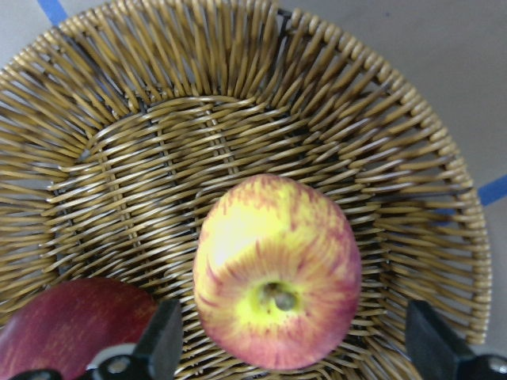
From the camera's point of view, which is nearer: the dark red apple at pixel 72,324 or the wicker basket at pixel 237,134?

the dark red apple

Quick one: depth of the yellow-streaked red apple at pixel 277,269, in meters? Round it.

approximately 0.14 m

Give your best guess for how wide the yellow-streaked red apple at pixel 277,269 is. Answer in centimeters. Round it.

approximately 7 cm

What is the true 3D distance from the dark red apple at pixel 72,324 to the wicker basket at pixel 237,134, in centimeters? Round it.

approximately 12 cm

